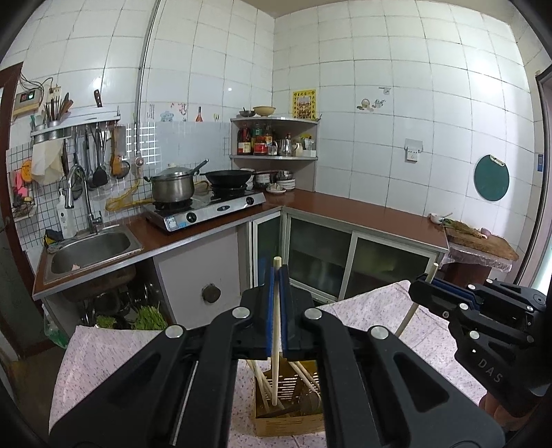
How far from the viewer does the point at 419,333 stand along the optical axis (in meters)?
0.411

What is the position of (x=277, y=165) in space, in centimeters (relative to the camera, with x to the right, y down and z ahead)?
(1.8, -51.7, 199.6)

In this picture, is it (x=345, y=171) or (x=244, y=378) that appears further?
(x=345, y=171)

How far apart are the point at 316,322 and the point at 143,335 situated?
1.726ft

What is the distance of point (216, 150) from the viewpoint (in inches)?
63.46

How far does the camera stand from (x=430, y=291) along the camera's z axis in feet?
0.380

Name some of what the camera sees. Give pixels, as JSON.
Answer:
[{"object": "slotted tan wooden utensil box", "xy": [290, 409]}, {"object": "pink floral cloth", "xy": [103, 358]}]

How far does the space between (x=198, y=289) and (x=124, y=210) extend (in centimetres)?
68.9

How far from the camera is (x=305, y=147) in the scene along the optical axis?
1.751 metres

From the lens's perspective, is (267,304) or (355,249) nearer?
(267,304)

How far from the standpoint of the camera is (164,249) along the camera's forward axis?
82.2cm

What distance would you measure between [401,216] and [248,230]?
105.7cm

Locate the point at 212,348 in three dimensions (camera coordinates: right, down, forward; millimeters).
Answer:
(-21, 42, 59)

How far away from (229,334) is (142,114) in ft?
4.810

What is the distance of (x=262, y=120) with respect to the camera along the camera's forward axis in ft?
5.241

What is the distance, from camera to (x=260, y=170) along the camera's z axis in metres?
1.944

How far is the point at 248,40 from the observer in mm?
1466
